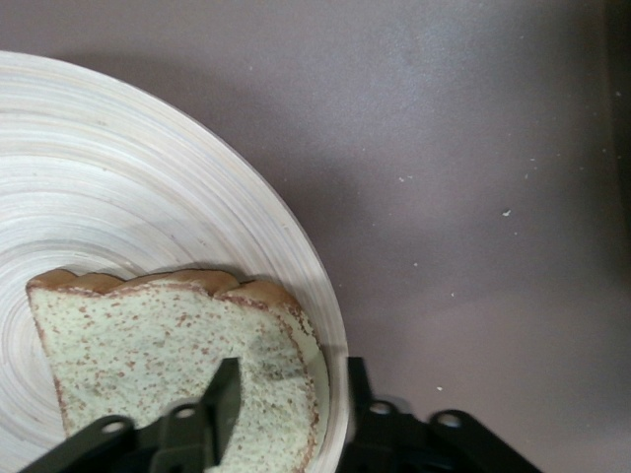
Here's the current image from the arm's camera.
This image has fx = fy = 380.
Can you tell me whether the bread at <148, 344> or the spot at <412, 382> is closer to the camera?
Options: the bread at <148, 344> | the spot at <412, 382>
the bread at <148, 344>
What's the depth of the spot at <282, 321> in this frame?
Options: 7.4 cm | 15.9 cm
15.9 cm
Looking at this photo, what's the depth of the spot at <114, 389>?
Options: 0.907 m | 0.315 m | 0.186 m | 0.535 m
0.186 m
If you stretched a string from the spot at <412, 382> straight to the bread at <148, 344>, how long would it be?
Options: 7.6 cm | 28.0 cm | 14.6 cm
14.6 cm
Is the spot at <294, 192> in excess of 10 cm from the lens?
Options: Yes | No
Yes
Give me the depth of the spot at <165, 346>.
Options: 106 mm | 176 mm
176 mm
